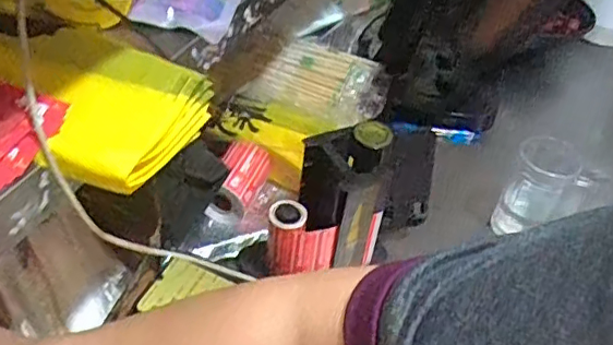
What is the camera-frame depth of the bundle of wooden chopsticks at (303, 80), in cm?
86.6
